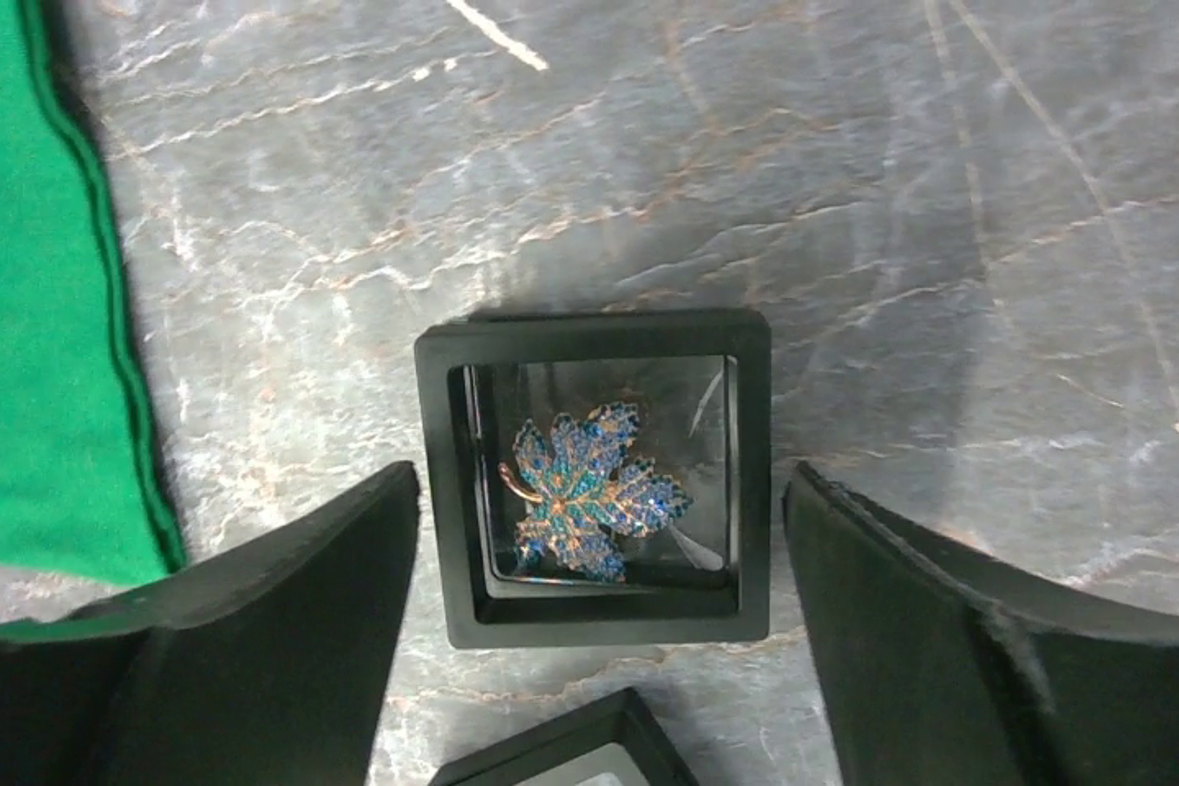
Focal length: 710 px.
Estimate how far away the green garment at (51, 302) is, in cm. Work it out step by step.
Actual size ≈ 13.8 cm
Edges: (51, 76), (51, 569)
Apparent size = 569 − 76 = 493 px
Distance = focal length × actual size ÷ apparent size = 710 × 13.8 ÷ 493 = 19.9 cm
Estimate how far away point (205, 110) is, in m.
0.17
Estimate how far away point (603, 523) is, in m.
0.15
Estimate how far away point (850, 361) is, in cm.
15.1
